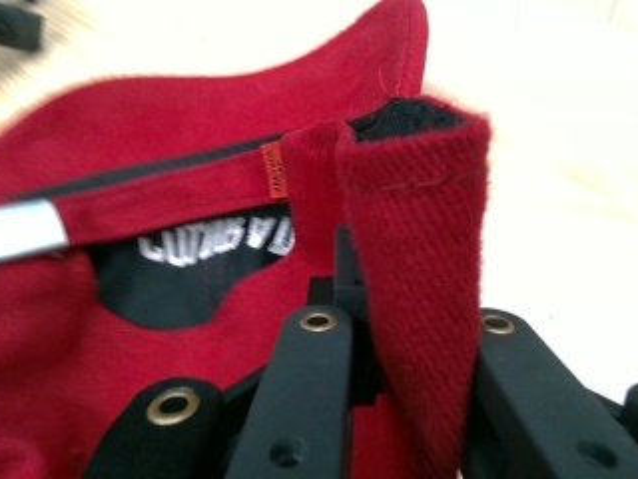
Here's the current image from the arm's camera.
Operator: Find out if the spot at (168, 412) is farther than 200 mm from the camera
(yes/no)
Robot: No.
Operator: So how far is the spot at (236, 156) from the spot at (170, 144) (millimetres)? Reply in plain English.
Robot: Around 50 mm, point to point.
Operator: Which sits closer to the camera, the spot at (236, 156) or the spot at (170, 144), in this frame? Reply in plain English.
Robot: It's the spot at (236, 156).
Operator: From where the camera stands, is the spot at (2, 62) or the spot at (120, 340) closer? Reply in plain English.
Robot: The spot at (120, 340) is closer.
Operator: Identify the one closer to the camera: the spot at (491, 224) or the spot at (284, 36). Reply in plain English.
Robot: The spot at (491, 224), it seems.
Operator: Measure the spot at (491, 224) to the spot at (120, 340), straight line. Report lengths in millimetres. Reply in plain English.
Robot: About 152 mm apart.
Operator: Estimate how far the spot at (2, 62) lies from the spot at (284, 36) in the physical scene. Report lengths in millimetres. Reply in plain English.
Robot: Roughly 187 mm.
